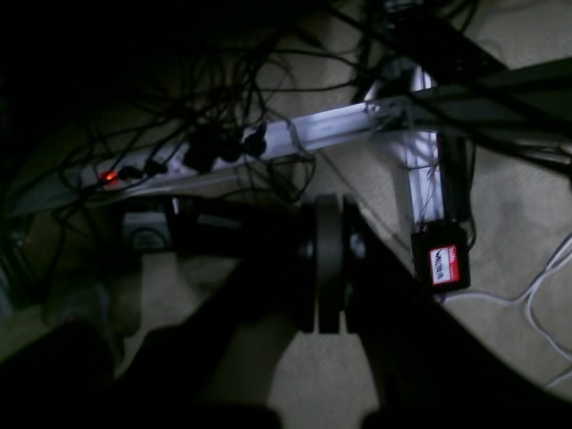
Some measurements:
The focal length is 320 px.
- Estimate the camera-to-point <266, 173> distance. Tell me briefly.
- Along the camera's viewing axis, point <266, 173> is 24.9 inches out.
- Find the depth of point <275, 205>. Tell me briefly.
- The distance between the lens and point <275, 205> is 25.7 inches.
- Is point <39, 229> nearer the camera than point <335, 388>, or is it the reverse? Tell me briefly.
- Depth-wise, of point <39, 229> and point <335, 388>, the nearer is point <39, 229>.
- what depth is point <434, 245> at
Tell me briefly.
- The z-distance from the camera to point <434, 245> is 22.7 inches.
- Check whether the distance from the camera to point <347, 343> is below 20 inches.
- no
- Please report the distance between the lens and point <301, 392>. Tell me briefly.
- Point <301, 392> appears at a camera distance of 31.3 inches.
